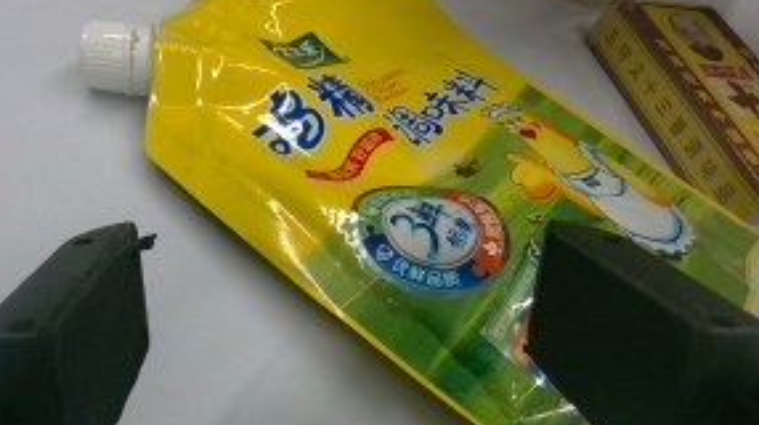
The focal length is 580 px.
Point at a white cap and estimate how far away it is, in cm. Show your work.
Position in the image: (118, 43)
Edge pixels: (82, 55), (150, 60)
Size in pixels = √((150 − 82)² + (60 − 55)²) = 68 px
Actual size ≈ 2.0 cm
Depth = focal length × actual size ÷ size in pixels = 580 × 2.0 ÷ 68 = 17.1 cm
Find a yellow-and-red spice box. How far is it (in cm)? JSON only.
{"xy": [741, 142], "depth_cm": 21.5}
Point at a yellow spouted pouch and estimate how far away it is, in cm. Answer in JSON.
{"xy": [383, 155], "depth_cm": 17.2}
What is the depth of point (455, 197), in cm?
16.1
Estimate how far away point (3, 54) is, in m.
0.18
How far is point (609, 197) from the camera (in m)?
0.18
